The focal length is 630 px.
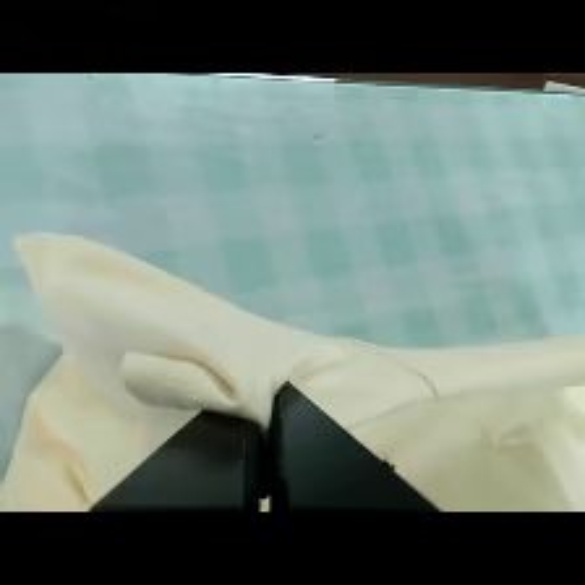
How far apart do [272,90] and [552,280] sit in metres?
0.360

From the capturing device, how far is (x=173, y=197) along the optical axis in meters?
0.451

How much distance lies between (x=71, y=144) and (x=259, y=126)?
0.154 meters

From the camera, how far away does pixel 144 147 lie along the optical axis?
1.467ft

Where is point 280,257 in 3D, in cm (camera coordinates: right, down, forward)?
(0.6, -3.5, 48.8)

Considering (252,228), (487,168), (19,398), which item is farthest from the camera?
(487,168)

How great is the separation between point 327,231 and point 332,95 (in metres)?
0.131

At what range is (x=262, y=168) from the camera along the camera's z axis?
497 millimetres

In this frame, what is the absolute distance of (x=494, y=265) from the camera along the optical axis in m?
0.618

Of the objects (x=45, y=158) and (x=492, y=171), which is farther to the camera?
(x=492, y=171)

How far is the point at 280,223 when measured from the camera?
1.626 ft

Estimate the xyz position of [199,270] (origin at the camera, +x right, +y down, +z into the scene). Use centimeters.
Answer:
(-5.2, -2.3, 45.0)

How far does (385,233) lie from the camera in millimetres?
550

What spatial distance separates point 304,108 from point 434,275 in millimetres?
189

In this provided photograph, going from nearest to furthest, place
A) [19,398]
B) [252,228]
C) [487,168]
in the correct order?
[19,398] < [252,228] < [487,168]

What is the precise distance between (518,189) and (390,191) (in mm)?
189

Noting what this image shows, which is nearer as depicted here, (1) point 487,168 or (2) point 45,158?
(2) point 45,158

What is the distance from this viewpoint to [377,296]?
20.80 inches

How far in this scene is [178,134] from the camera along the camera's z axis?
1.520 ft

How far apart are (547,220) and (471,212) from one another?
11.8cm

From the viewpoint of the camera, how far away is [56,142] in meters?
0.415

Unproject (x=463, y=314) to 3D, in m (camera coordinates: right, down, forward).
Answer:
(0.175, 0.011, 0.576)

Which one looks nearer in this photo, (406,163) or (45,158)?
(45,158)
